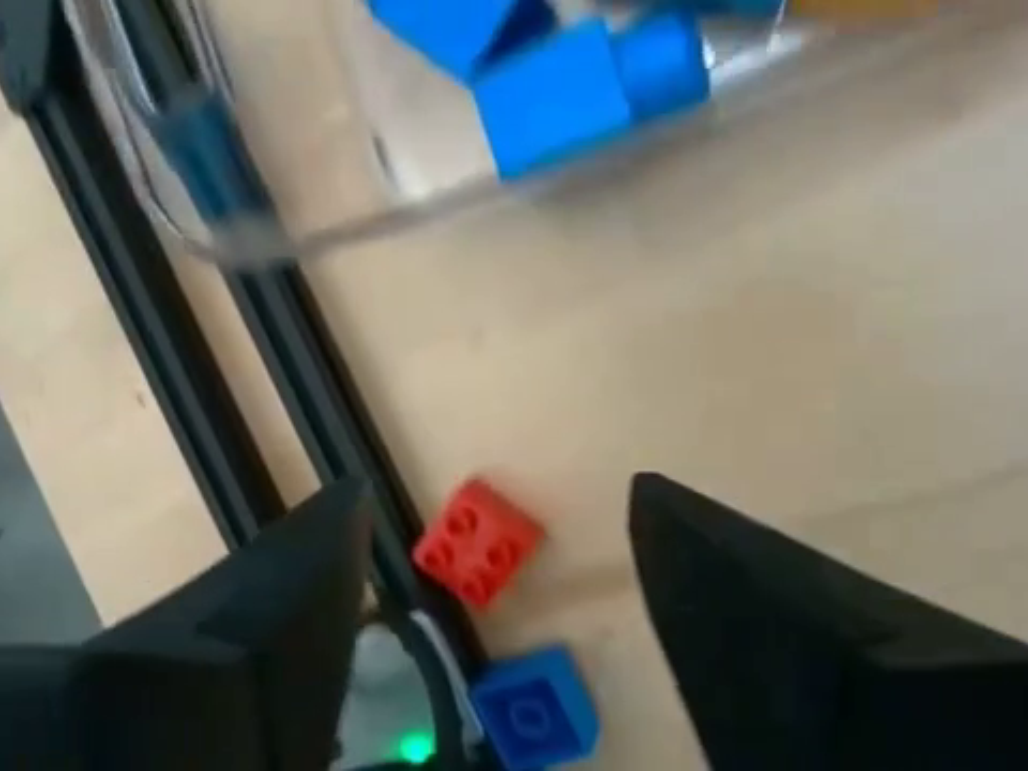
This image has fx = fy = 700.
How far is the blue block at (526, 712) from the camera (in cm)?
24.6
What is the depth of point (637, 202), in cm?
21.1
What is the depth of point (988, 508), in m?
0.189
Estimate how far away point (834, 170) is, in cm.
18.9
